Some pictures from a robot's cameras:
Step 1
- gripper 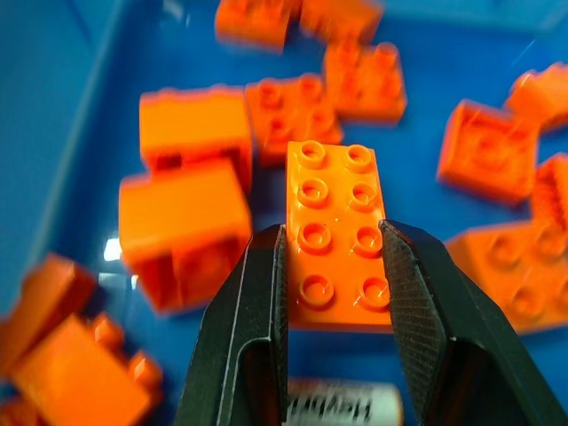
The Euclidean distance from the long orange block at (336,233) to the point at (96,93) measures eleven centimetres.
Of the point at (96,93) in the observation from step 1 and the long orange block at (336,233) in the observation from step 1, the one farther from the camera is the point at (96,93) in the observation from step 1.
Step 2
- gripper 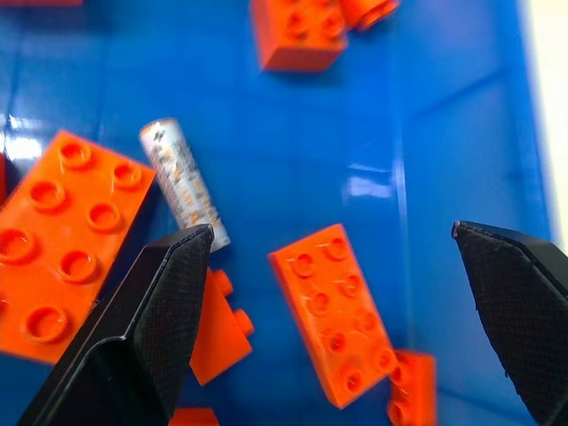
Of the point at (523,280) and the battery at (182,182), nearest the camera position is the point at (523,280).
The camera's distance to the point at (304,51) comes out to fourteen centimetres.
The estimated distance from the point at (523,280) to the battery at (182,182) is ten centimetres.
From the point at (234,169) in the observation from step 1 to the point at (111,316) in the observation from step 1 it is six centimetres.
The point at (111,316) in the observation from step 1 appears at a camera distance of eleven centimetres.
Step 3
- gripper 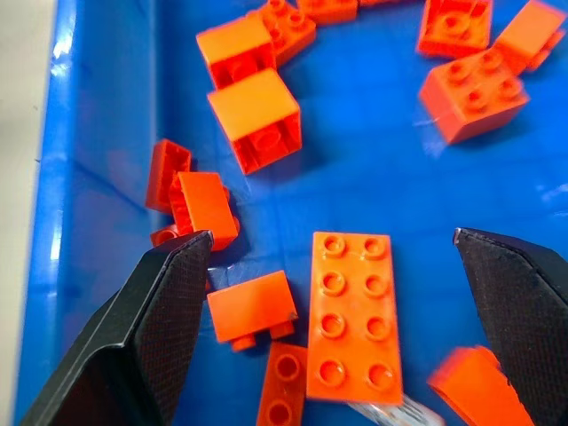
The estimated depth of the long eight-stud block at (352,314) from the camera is twelve centimetres.
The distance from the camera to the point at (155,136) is sixteen centimetres.
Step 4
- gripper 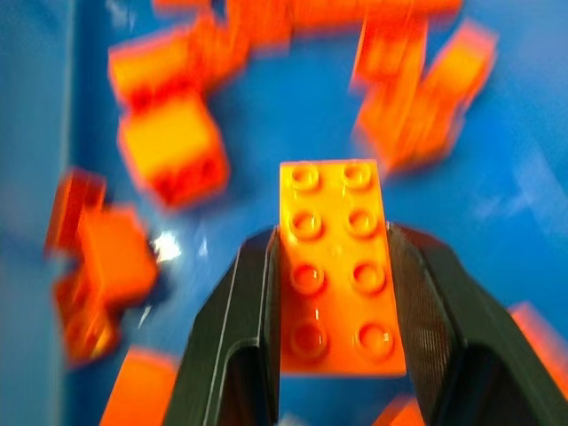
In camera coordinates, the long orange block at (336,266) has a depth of nine centimetres.
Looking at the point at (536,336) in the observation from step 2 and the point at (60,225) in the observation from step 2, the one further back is the point at (60,225) in the observation from step 2.
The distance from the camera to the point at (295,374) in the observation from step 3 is twelve centimetres.
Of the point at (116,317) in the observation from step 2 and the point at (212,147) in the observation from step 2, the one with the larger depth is the point at (212,147) in the observation from step 2.
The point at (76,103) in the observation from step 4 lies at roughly sixteen centimetres from the camera.
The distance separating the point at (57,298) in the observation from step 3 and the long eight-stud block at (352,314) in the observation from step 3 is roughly nine centimetres.
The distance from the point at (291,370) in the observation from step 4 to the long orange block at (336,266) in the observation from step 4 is three centimetres.
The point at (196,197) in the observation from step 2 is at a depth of twelve centimetres.
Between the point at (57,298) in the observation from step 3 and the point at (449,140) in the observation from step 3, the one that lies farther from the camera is the point at (449,140) in the observation from step 3.
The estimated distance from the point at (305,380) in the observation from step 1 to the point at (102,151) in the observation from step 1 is ten centimetres.
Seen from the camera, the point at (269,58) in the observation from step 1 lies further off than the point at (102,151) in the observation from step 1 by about four centimetres.
